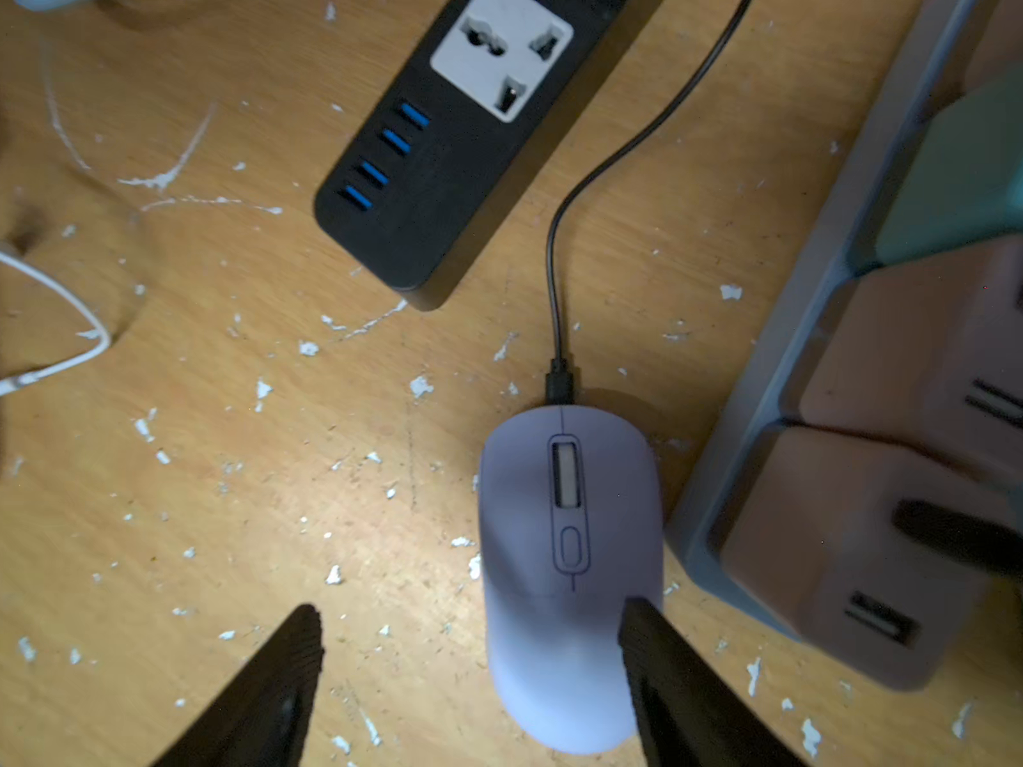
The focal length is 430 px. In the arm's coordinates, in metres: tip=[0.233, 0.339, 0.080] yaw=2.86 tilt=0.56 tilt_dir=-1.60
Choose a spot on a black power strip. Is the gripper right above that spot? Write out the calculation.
Black power strip: pixel (451, 147)
Going straight down, the gripper lands at: (496, 569)
Gap right in the image ~ -0.015 m
Gap up in the image ~ 0.123 m
Image right, in the arm's axes = (cos(yaw), sin(yaw)) = (cos(2.86), sin(2.86)) = (-0.961, 0.278)
Image up, in the arm's axes = (-sin(yaw), cos(yaw)) = (-0.278, -0.961)
Move = gap right * image right + gap up * image up = -0.015 * (-0.961, 0.278) + 0.123 * (-0.278, -0.961) = (-0.020, -0.122) m
Target = tip + move = (0.233, 0.339) + (-0.020, -0.122) = (0.213, 0.217) m
Length of the move = sqrt((-0.020)**2 + (-0.122)**2) = 0.124 m
Lined up (within 0.02 m)? 0.124 >= 0.02, so no
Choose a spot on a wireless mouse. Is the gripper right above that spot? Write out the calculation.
Wireless mouse: pixel (570, 496)
Going straight down, the gripper lands at: (496, 569)
Gap right in the image ~ 0.022 m
Gap up in the image ~ 0.021 m
Image right, in the arm's axes = (cos(yaw), sin(yaw)) = (cos(2.86), sin(2.86)) = (-0.961, 0.278)
Image up, in the arm's axes = (-sin(yaw), cos(yaw)) = (-0.278, -0.961)
Move = gap right * image right + gap up * image up = 0.022 * (-0.961, 0.278) + 0.021 * (-0.278, -0.961) = (-0.027, -0.014) m
Target = tip + move = (0.233, 0.339) + (-0.027, -0.014) = (0.206, 0.325) m
Length of the move = sqrt((-0.027)**2 + (-0.014)**2) = 0.030 m
Lined up (within 0.02 m)? 0.030 >= 0.02, so no
